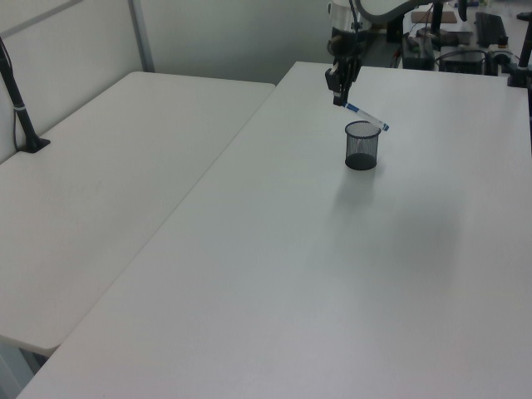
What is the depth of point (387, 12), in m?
0.91
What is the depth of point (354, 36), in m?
1.07
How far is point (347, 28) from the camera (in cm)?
104.4
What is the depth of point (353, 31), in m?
1.05
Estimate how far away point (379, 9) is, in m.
0.91
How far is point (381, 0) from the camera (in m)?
0.89
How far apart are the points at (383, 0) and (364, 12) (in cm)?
4.3
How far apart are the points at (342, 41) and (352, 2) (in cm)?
8.4
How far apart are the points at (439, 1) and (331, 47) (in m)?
0.28
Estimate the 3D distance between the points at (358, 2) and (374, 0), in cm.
3.4
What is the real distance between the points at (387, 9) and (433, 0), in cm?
7.8
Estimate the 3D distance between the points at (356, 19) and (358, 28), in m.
0.02
